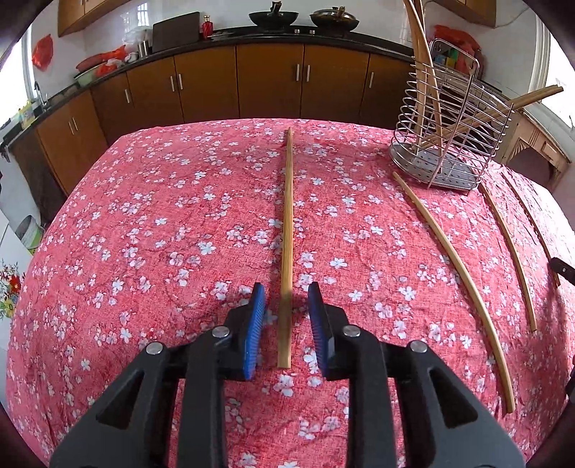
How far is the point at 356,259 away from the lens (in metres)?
0.144

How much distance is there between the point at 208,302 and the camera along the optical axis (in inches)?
4.76

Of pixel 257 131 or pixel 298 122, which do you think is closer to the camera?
pixel 257 131

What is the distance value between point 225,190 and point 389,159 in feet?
0.617

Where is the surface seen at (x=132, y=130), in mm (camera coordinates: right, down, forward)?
(-1099, -735, 1165)

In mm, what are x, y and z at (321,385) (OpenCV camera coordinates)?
(18, 78, 94)

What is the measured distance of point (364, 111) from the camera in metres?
1.164

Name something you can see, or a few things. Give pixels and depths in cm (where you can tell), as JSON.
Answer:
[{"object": "chopstick", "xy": [287, 230], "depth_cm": 15.5}, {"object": "wire utensil holder", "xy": [446, 136]}]

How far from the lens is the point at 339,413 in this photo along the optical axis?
83 millimetres

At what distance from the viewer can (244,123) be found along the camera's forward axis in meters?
0.275

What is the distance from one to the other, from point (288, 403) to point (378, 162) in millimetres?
238

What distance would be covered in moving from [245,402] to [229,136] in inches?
10.50

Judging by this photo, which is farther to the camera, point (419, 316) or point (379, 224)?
point (379, 224)

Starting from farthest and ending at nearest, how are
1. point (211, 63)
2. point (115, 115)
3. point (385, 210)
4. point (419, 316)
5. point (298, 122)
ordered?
1. point (115, 115)
2. point (211, 63)
3. point (298, 122)
4. point (385, 210)
5. point (419, 316)

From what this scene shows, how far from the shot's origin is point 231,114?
118.5cm

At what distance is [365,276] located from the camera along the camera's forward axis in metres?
0.136

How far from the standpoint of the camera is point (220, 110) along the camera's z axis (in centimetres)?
115.9
